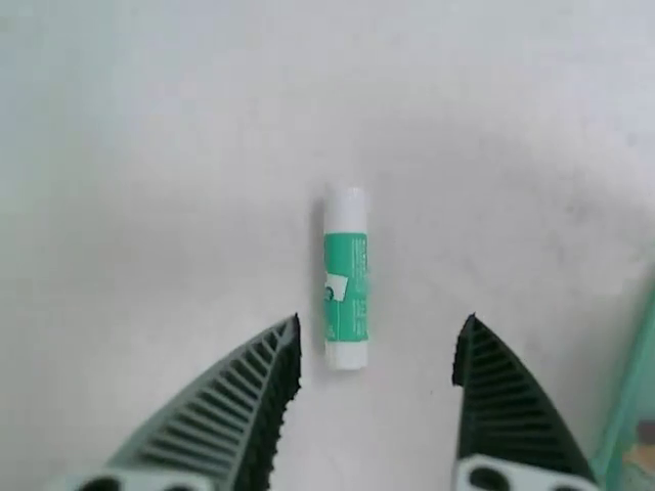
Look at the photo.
measured depth of the surface at x=448, y=172: 22.1 cm
the surface at x=76, y=115 depth estimate: 23.3 cm
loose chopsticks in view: false
